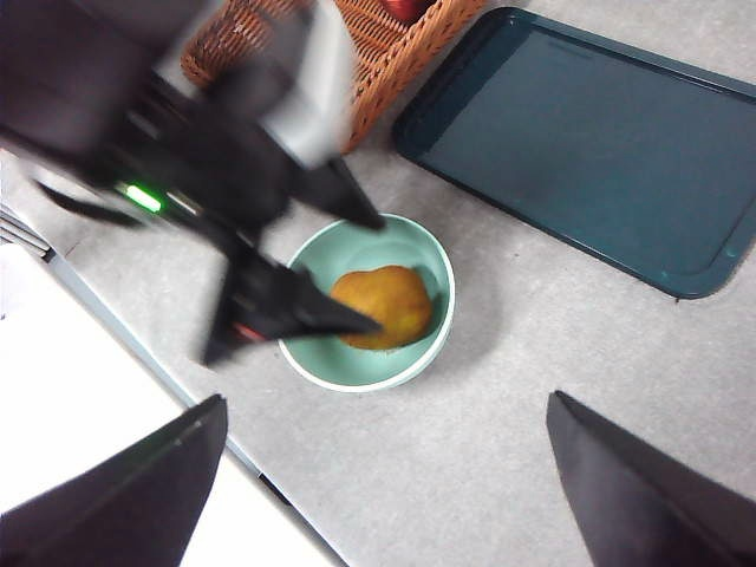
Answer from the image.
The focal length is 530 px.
**Question:** In this photo, is the gripper on the left or the right side of the plate at x=592, y=142?
[1] left
[2] right
**Answer:** [1] left

**Question:** Which side is the plate at x=592, y=142 on compared to the brown oval fruit at x=380, y=306 in the image, right or left?
[1] left
[2] right
**Answer:** [2] right

**Question:** which direction should the gripper slide sideways so it gets closer to the teal bowl at x=310, y=362?
[1] right
[2] left
**Answer:** [2] left

**Question:** Vertical direction only, in the image: which way is the teal bowl at x=310, y=362 from the plate at x=592, y=142, up or down?
[1] up
[2] down
**Answer:** [2] down

